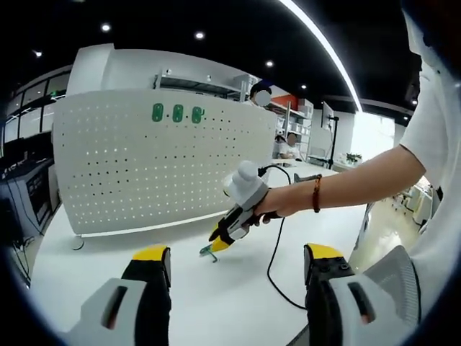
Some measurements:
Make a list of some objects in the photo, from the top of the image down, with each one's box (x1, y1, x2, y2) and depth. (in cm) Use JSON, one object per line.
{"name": "metal shelf rack", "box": [153, 74, 241, 101], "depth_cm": 184.6}
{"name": "white pegboard", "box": [53, 90, 277, 234], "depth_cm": 29.9}
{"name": "green oval plastic piece", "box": [152, 103, 164, 122], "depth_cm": 30.1}
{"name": "green oval plastic piece", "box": [173, 105, 184, 123], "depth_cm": 33.2}
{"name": "green oval plastic piece", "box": [192, 107, 205, 124], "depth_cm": 36.4}
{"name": "green potted plant", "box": [346, 153, 362, 165], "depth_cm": 299.7}
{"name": "brown bead bracelet", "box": [313, 174, 322, 213], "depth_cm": 23.7}

